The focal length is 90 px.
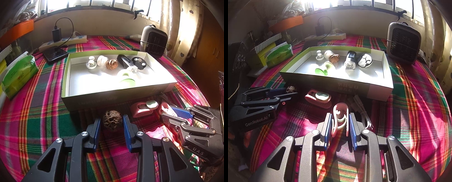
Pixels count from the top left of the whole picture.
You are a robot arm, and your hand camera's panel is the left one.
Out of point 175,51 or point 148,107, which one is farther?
point 175,51

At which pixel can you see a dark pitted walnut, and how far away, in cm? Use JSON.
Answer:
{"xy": [112, 121], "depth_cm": 10.6}

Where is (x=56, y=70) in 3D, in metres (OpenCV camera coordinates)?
(-0.149, -0.066, 0.190)

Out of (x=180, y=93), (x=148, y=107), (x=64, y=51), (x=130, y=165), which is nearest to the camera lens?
(x=130, y=165)

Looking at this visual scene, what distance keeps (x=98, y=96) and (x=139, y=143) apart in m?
0.080

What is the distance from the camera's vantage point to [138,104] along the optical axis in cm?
13.2

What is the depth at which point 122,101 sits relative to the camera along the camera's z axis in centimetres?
15.0

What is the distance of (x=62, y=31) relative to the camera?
353 mm

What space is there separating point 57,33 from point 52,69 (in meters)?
0.247

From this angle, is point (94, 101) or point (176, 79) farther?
point (176, 79)

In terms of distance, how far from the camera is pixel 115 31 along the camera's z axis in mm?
472

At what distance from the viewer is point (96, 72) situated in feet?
0.644

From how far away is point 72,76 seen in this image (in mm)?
179

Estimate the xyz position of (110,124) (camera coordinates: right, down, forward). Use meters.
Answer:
(-0.002, 0.037, 0.106)

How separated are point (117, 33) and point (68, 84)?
0.533 meters

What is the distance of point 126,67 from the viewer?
8.23 inches

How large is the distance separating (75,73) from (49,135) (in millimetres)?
145

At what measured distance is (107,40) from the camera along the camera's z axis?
1.320ft

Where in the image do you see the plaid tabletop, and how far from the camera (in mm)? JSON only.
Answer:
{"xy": [42, 112], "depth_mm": 117}
